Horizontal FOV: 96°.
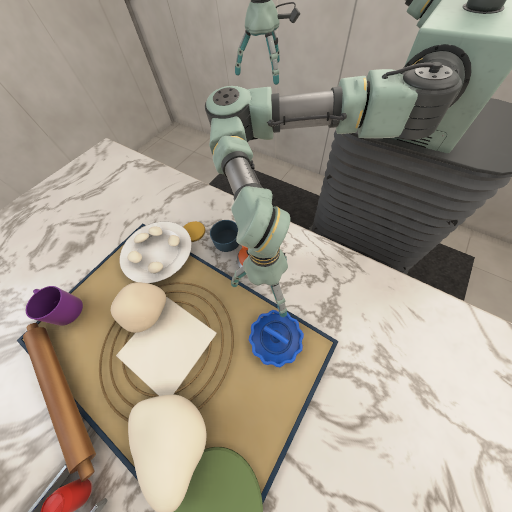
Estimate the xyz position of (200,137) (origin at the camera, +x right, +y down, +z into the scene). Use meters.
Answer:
(-0.548, -1.170, 2.255)

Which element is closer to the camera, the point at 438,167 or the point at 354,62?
the point at 438,167

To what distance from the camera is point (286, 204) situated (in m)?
1.74

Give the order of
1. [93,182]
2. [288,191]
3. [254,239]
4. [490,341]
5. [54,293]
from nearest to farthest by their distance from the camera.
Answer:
[254,239] < [490,341] < [54,293] < [93,182] < [288,191]

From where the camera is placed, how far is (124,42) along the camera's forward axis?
1.76m

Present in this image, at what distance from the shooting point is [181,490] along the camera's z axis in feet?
1.24

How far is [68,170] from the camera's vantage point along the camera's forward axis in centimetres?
95.3

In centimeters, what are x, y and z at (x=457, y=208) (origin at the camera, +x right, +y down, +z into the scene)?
(53.7, -12.7, 60.8)

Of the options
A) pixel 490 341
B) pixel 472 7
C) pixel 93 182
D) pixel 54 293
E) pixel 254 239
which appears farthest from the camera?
pixel 93 182

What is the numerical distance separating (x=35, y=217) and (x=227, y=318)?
2.699ft

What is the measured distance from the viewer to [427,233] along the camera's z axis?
71.0 centimetres

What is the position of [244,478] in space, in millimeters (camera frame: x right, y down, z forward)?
(-22, 421, 432)

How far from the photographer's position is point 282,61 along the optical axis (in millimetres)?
1402

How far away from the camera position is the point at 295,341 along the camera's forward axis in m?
0.55

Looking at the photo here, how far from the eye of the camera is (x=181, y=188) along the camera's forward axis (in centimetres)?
85.4

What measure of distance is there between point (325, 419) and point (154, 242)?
65.7cm

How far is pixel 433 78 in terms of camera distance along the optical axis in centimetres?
38.0

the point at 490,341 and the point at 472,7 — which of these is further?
the point at 490,341

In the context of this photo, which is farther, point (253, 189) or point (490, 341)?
point (490, 341)

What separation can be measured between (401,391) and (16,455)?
83.5cm

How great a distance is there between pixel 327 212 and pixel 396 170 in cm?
30.1

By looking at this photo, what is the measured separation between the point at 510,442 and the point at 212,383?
60.3 centimetres

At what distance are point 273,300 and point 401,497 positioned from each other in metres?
0.43
